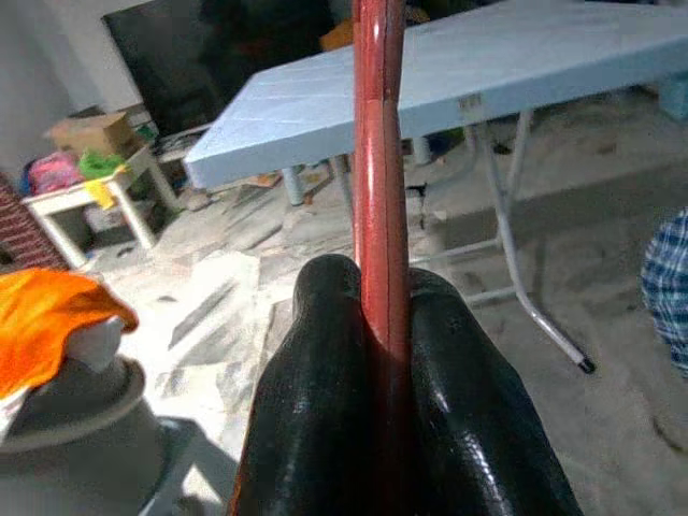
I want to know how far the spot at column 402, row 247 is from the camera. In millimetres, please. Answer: The depth is 81 mm.
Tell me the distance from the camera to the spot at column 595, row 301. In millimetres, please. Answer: Roughly 1160 mm from the viewpoint.
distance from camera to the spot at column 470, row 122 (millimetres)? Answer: That's 561 mm.
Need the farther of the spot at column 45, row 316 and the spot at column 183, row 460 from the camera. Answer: It's the spot at column 183, row 460.
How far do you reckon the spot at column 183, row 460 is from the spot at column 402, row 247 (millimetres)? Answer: Roughly 826 mm.
